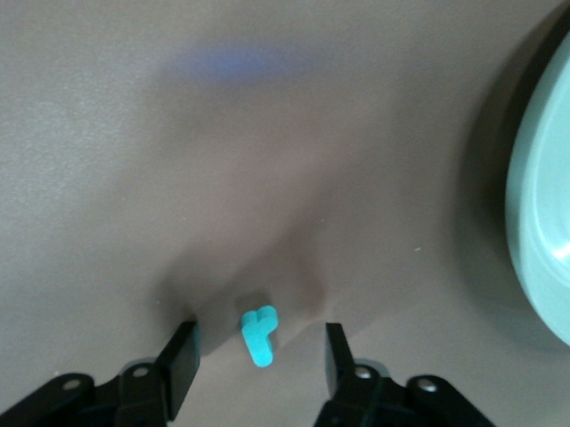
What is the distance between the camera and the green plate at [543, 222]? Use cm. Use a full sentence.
Along the camera's viewing axis, the green plate at [543, 222] is 15.4cm out.
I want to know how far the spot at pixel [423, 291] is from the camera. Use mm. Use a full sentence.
Relative to the camera, the spot at pixel [423, 291] sits at a depth of 166mm.
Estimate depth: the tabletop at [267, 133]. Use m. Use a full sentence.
The distance from the camera to the tabletop at [267, 133] is 0.133m.
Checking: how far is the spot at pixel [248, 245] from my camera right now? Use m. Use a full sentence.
In this image, the depth of the spot at pixel [248, 245] is roughly 0.146m.
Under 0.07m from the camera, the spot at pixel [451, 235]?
no
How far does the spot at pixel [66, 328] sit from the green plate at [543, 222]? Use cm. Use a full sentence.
A string stretched from the green plate at [543, 222] to the spot at pixel [66, 328] would measure 21.5cm.
